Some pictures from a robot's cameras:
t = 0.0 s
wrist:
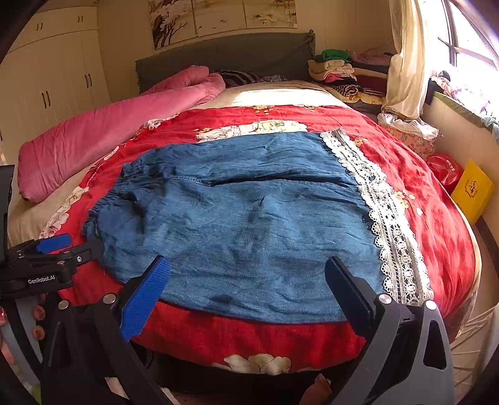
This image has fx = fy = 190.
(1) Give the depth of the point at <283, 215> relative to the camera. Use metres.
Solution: approx. 0.232 m
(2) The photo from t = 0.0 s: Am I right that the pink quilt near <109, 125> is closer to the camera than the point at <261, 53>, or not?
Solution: yes
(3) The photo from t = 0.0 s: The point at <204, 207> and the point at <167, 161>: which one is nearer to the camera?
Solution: the point at <204, 207>
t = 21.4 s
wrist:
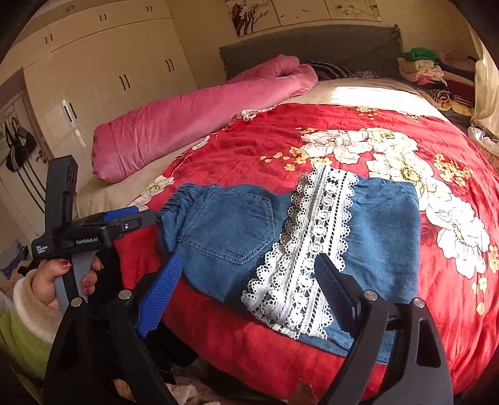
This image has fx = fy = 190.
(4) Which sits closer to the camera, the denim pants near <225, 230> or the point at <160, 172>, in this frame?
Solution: the denim pants near <225, 230>
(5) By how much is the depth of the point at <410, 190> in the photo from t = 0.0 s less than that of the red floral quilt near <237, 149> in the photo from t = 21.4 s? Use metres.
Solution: 0.201 m
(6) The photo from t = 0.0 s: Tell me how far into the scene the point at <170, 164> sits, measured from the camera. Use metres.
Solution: approx. 0.347 m
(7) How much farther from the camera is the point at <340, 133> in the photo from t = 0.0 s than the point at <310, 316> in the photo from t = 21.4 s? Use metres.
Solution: 0.257 m
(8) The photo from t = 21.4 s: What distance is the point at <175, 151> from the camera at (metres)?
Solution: approx. 0.681 m
